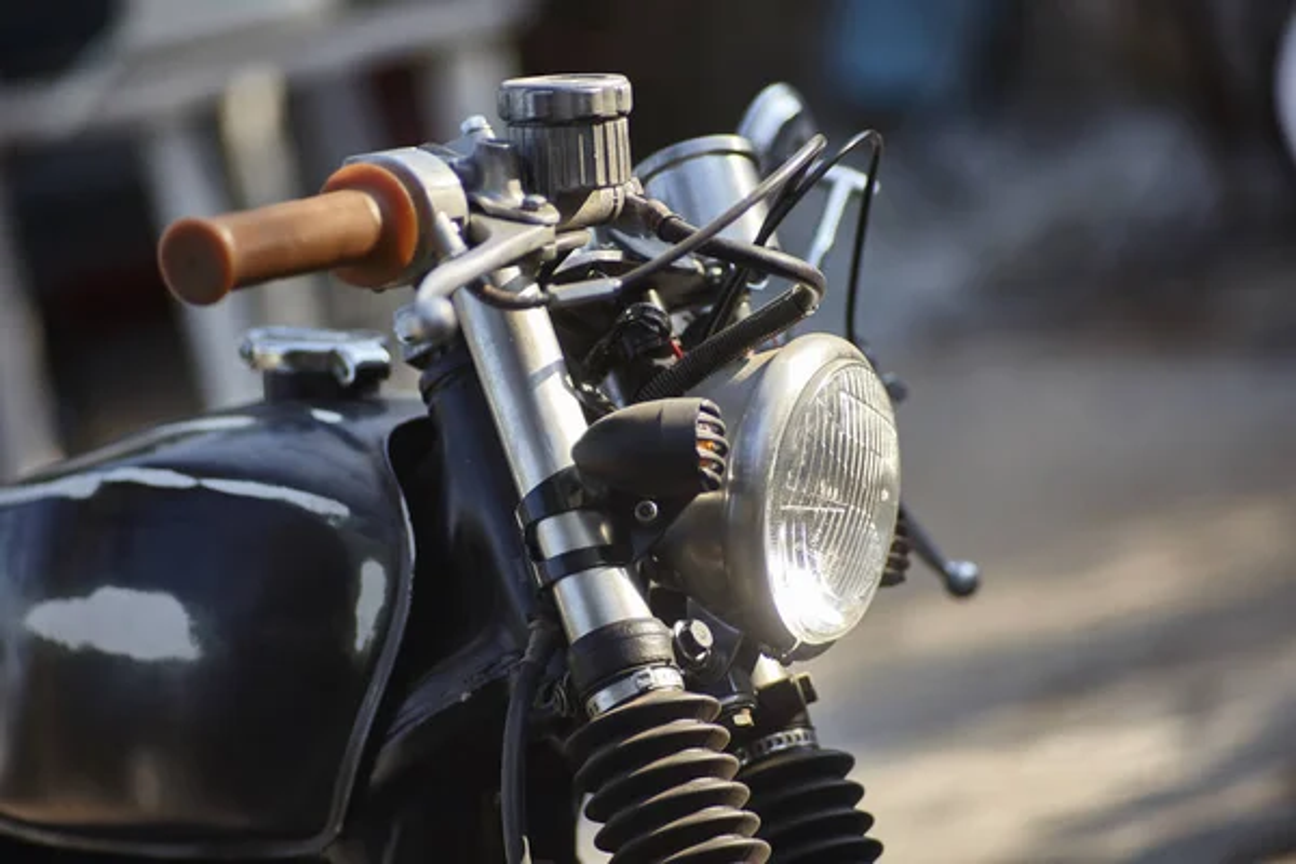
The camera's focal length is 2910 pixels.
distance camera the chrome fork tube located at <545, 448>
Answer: Approx. 1.53 m
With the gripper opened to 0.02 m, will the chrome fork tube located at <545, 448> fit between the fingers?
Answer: No
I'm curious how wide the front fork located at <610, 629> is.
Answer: Approx. 0.05 m
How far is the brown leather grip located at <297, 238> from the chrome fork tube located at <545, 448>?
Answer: Approx. 0.18 m
